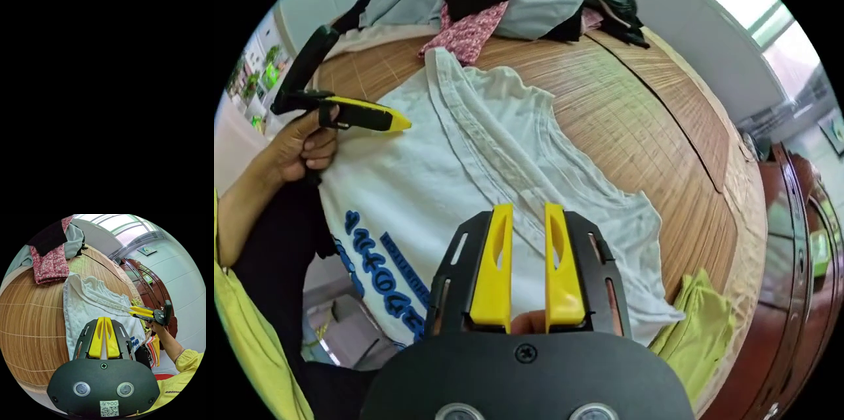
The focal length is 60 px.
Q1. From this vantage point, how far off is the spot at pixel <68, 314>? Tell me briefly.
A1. Approximately 15.1 centimeters.

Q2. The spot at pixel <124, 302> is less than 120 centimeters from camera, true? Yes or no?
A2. Yes.

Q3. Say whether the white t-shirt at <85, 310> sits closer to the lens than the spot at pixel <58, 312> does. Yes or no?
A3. No.

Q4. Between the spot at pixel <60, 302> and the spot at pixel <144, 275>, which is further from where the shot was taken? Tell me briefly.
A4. That's the spot at pixel <144, 275>.

